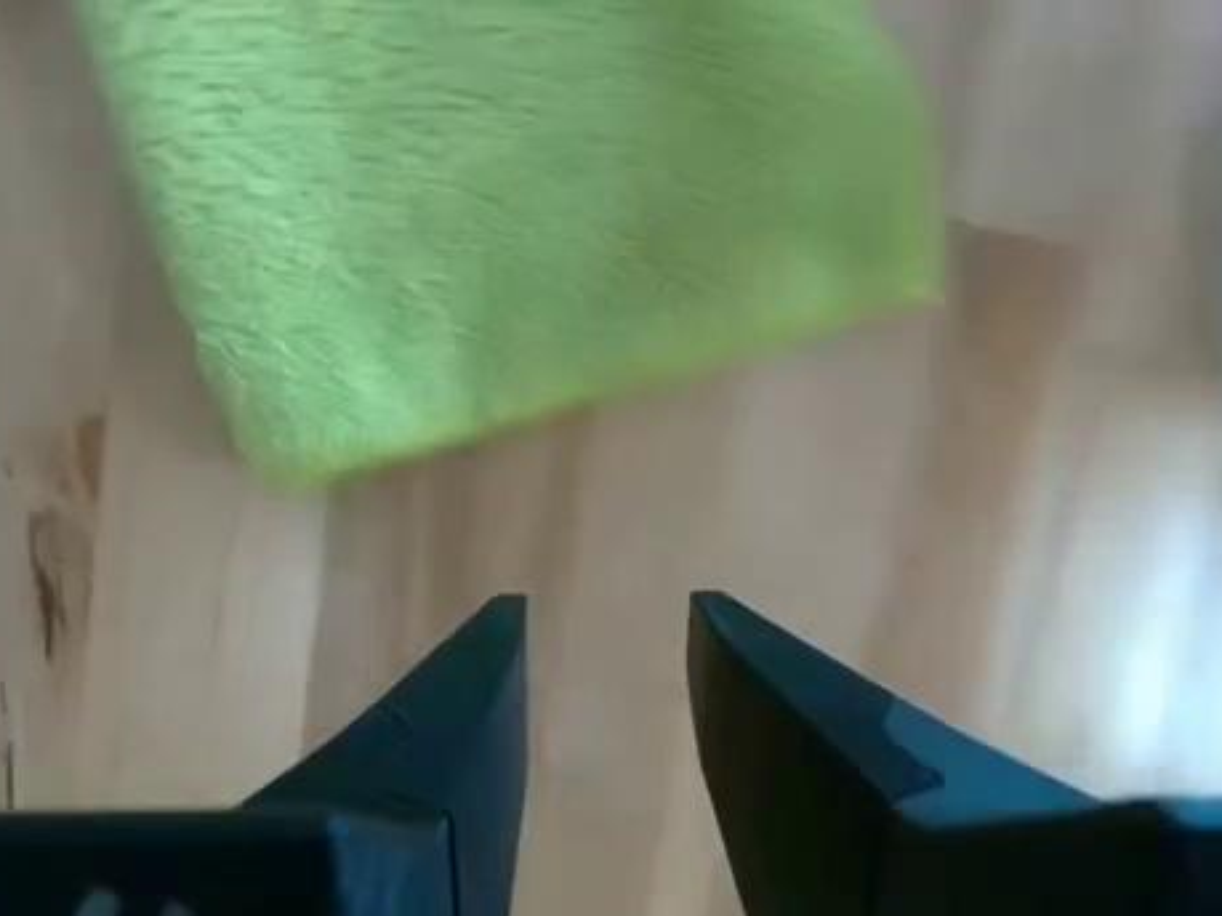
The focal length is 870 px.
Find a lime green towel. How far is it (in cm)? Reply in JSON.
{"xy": [509, 203], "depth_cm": 17.8}
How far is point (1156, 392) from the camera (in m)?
0.216
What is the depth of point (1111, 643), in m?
0.225
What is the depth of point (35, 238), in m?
0.162
